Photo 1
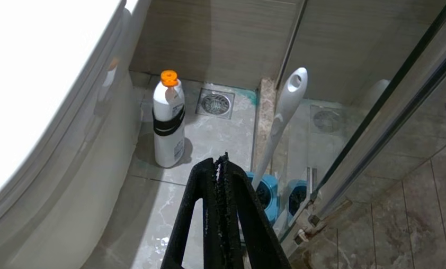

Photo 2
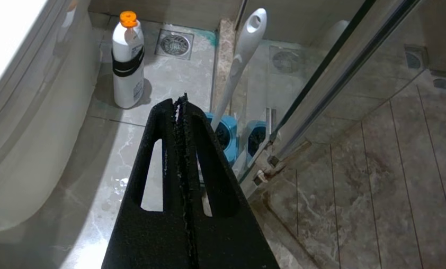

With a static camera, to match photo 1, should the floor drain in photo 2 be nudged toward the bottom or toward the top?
Toward the bottom.

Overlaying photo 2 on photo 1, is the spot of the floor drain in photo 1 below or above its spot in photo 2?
Below.

